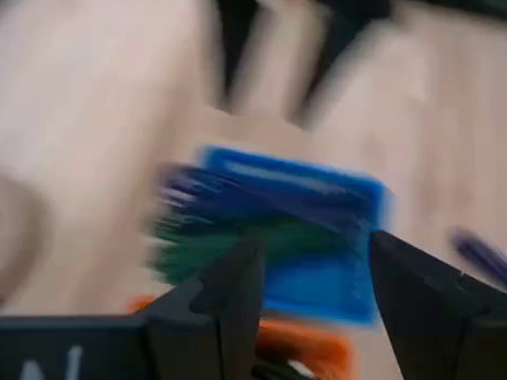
### How far are the gripper fingertips from the blue basket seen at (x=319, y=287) in m?
About 0.209 m.

